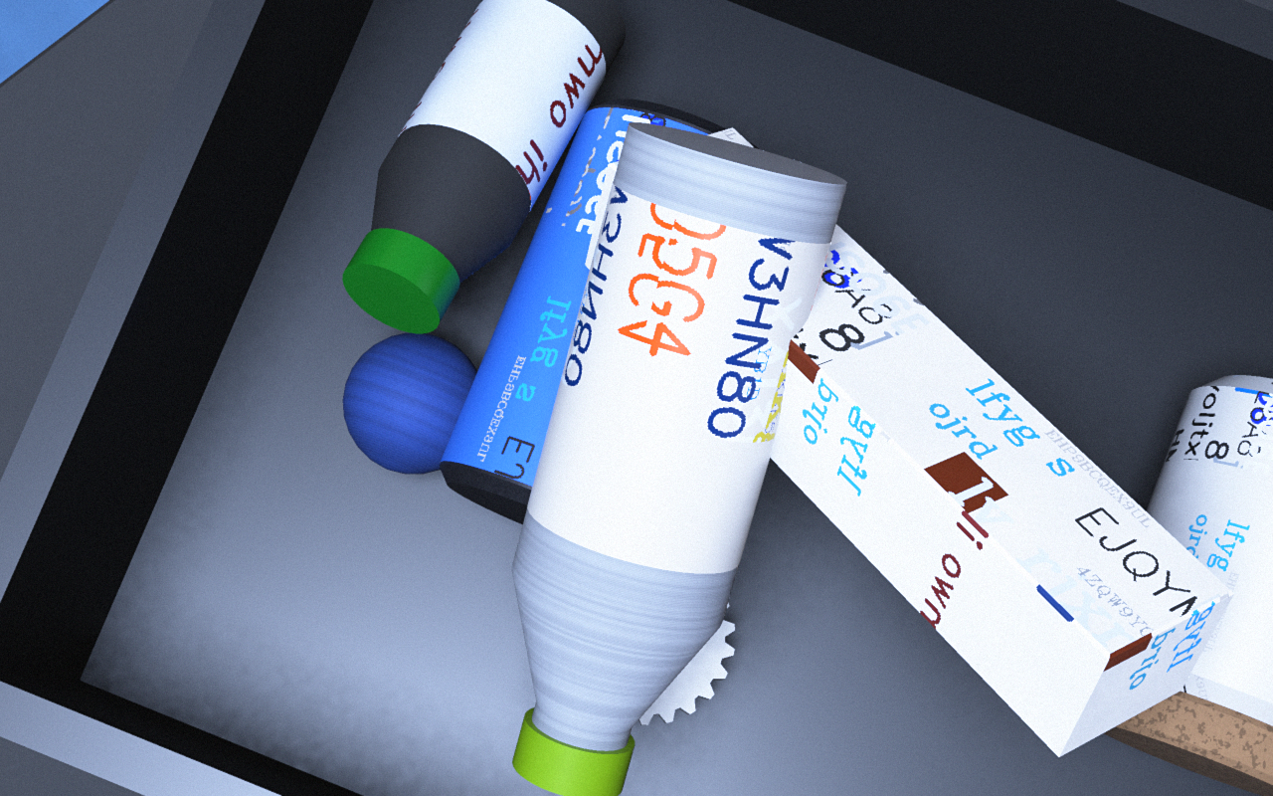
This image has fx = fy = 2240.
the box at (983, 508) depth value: 518 mm
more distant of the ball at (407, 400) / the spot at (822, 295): The ball at (407, 400)
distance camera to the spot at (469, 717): 684 mm
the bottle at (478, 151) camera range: 624 mm
